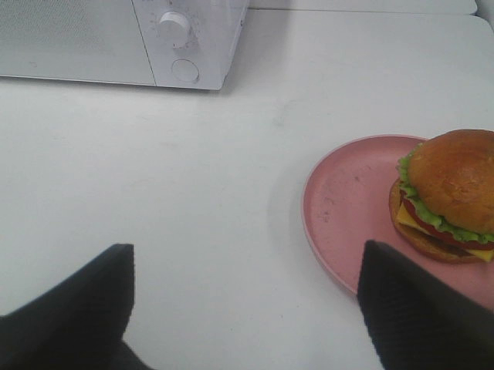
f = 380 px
Please identify which of the round pink plate at (347, 209) and the burger at (448, 196) is closest to the gripper fingertips.
A: the burger
B: the round pink plate

A: the burger

